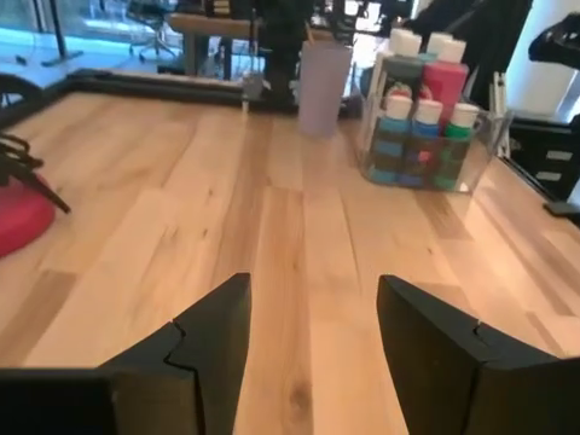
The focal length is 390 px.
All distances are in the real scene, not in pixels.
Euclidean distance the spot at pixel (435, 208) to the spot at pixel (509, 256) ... 9.7 centimeters
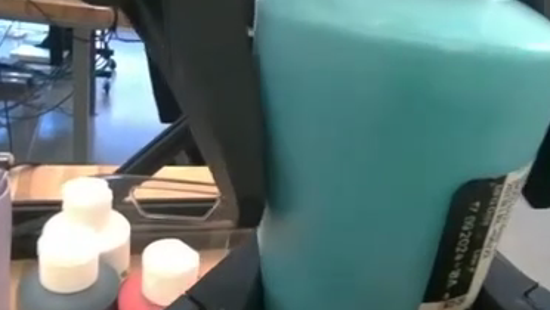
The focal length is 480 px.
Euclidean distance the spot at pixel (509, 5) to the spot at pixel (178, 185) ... 56.1 centimeters
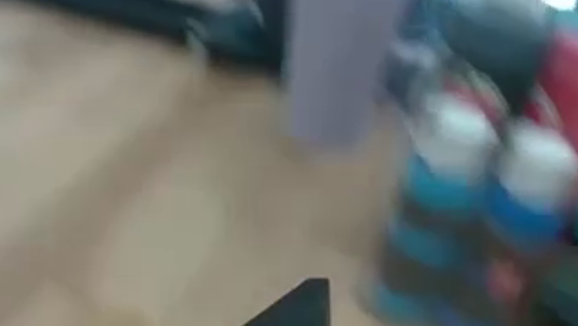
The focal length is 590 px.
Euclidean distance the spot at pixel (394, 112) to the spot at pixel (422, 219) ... 25.7 centimeters
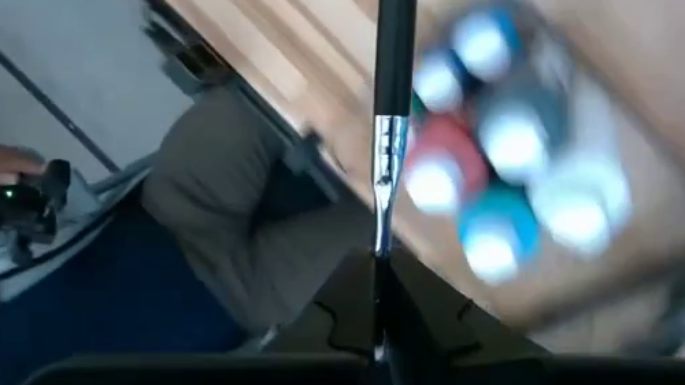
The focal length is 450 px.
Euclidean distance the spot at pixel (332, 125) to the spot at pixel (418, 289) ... 38.0 centimeters
